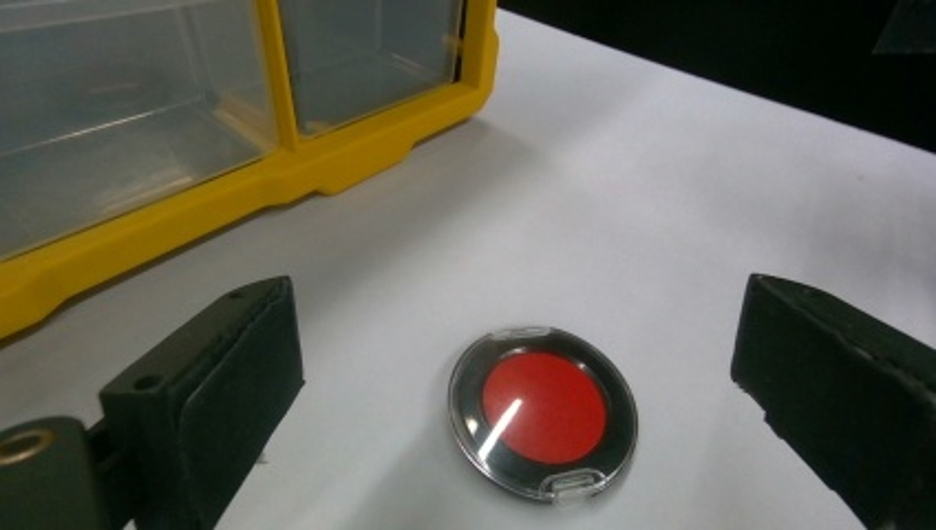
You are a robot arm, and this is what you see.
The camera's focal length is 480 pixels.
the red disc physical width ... 4.0 cm.
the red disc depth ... 15.7 cm.
